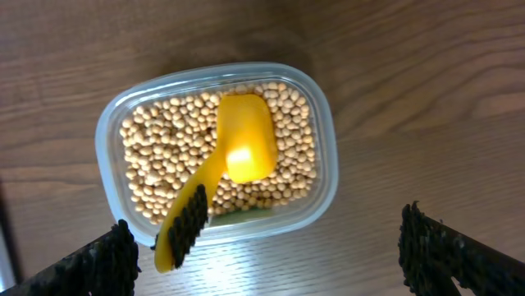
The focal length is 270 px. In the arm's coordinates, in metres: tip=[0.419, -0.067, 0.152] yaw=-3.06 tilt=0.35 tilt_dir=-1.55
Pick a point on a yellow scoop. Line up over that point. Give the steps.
Yellow scoop: pixel (243, 156)
Spot straight below the gripper: (257, 181)
Error right in the picture ≈ -0.010 m
Error up in the picture ≈ 0.022 m
Picture right, in the arm's axes = (cos(yaw), sin(yaw)) = (cos(-3.06), sin(-3.06)) = (-0.997, -0.082)
Picture up, in the arm's axes = (-sin(yaw), cos(yaw)) = (0.082, -0.997)
Move = error right × picture right + error up × picture up = -0.010 × (-0.997, -0.082) + 0.022 × (0.082, -0.997) = (0.012, -0.021) m
Target = tip + move = (0.419, -0.067) + (0.012, -0.021) = (0.431, -0.088) m
Distance to move = √(0.012² + (-0.021)²) = 0.024 m
Lined up to begin with (within 0.02 m)? 0.024 ≥ 0.02, so no
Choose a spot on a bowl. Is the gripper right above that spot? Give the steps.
Bowl: pixel (254, 223)
Spot straight below the gripper: (257, 181)
Error right in the picture ≈ -0.002 m
Error up in the picture ≈ -0.026 m
Picture right, in the arm's axes = (cos(yaw), sin(yaw)) = (cos(-3.06), sin(-3.06)) = (-0.997, -0.082)
Picture up, in the arm's axes = (-sin(yaw), cos(yaw)) = (0.082, -0.997)
Move = error right × picture right + error up × picture up = -0.002 × (-0.997, -0.082) + (-0.026) × (0.082, -0.997) = (0.000, 0.026) m
Target = tip + move = (0.419, -0.067) + (0.000, 0.026) = (0.419, -0.041) m
Distance to move = √(0.000² + 0.026²) = 0.026 m
Lined up (within 0.02 m)? 0.026 ≥ 0.02, so no
